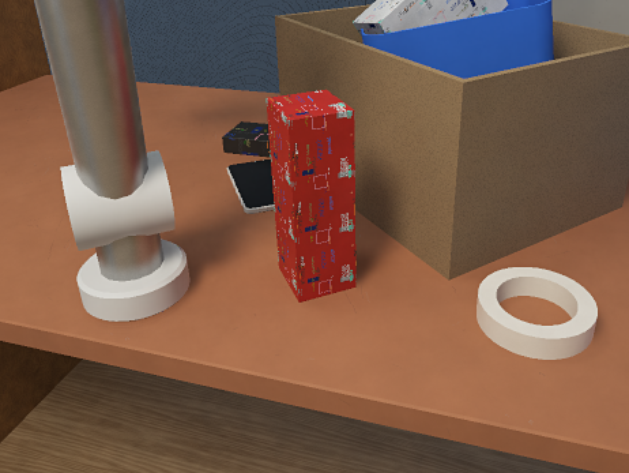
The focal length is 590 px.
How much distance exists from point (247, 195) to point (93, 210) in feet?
0.938

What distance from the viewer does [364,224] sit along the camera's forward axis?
74.7cm

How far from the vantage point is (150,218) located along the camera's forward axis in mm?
570

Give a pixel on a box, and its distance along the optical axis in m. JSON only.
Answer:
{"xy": [248, 139], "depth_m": 0.933}

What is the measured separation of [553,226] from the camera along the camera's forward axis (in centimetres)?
69.5

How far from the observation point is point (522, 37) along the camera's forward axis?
2.111 feet

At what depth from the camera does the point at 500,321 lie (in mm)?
540

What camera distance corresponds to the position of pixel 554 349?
52.3cm

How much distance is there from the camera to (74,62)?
17.86 inches

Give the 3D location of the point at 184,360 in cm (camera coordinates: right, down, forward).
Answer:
(-11.6, 11.0, 55.8)

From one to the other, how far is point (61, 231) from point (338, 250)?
1.237ft

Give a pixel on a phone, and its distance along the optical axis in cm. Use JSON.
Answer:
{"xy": [253, 186], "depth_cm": 83.4}

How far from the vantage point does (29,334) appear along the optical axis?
2.017 ft

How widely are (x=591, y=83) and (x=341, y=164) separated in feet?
0.989

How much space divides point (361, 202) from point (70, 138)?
1.197 ft

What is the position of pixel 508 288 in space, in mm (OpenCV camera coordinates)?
(199, 52, 599)
